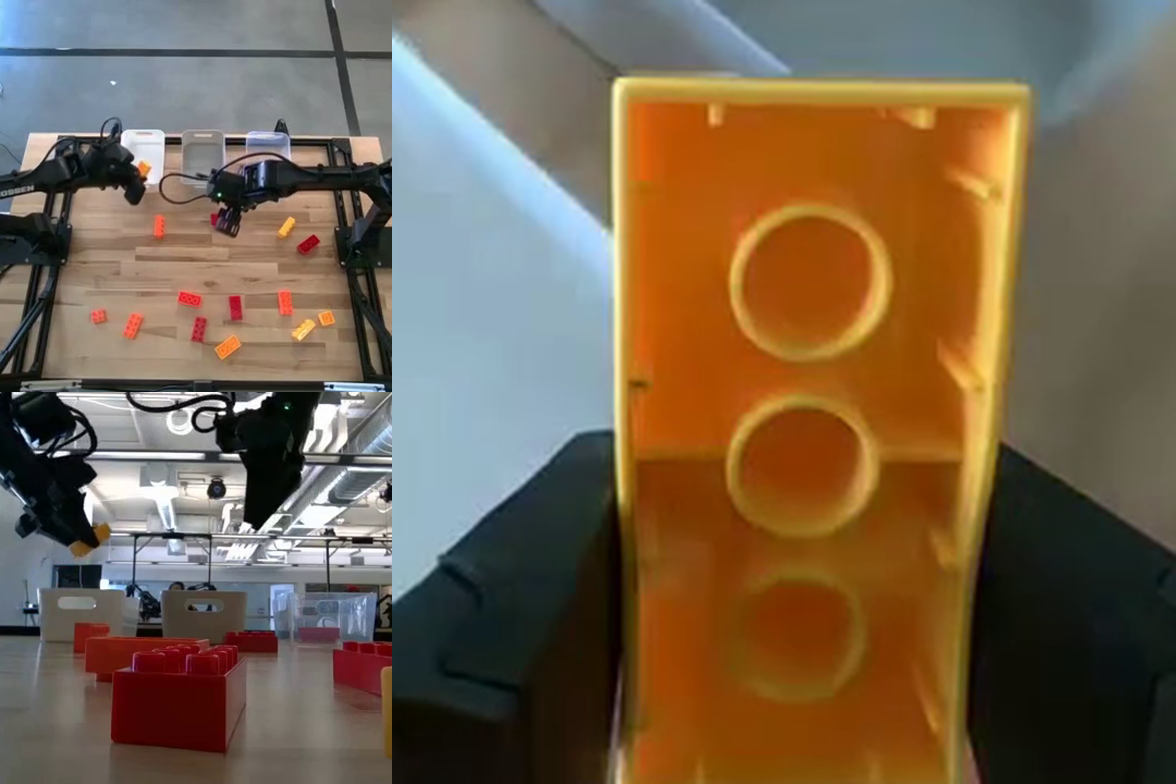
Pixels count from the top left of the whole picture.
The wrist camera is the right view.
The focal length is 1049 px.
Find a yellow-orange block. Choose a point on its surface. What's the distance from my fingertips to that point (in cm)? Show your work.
Where the fingertips would meet: at (783, 490), depth ~ 11.0 cm
Yellow-orange block: at (815, 395), depth ~ 8.4 cm
Ahead = object depth - fingertip depth = 8.4 - 11.0 = -2.6 cm
Right of the fingertips ~ 0.0 cm
Down from the fingertips ~ -1.2 cm
Total distance = sqrt(ahead**2 + right**2 + down**2) = sqrt((-2.6)**2 + 0.0**2 + (-1.2)**2) = 2.9 cm
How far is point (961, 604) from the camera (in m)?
0.09
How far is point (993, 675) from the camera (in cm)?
8.4
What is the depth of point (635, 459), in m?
0.09
